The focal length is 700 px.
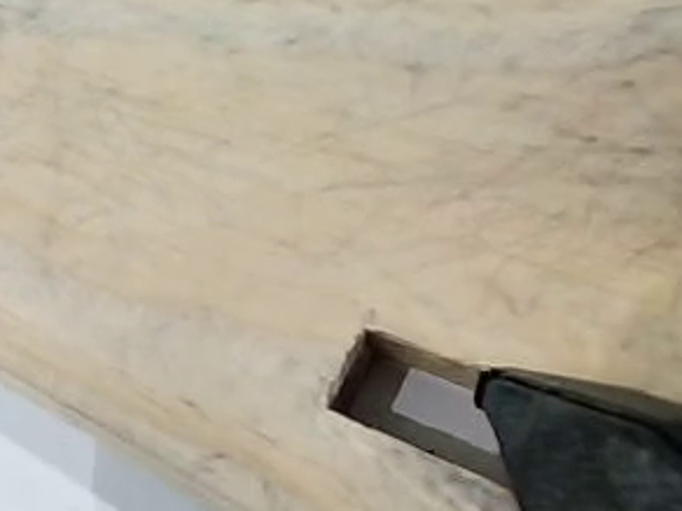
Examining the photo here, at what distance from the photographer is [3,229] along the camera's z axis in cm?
13.4

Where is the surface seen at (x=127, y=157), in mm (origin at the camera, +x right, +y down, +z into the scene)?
(-38, -18, 127)

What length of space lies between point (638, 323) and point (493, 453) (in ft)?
0.078

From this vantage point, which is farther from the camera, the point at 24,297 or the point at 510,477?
the point at 24,297

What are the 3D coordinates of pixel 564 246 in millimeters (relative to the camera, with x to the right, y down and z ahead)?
(29, -1, 105)

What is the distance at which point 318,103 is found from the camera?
0.122 m

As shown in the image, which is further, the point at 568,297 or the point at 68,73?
the point at 68,73

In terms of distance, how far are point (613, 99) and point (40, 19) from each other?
11.3 centimetres

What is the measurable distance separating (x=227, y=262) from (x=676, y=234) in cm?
6.0

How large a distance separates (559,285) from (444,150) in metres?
0.027

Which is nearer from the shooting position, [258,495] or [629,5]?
[258,495]

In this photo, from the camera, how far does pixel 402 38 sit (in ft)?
0.408

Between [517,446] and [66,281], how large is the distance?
3.24 inches

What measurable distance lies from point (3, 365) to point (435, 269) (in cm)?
8.0

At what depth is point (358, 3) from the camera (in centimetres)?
13.1

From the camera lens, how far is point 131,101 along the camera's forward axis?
5.14 inches

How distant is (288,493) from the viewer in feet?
0.310

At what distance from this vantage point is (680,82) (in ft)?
0.412

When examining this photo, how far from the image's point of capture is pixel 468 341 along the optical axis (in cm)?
10.2

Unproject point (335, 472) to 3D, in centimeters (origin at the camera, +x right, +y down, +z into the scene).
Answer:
(0.0, 2.9, 9.5)

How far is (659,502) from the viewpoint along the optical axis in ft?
0.221
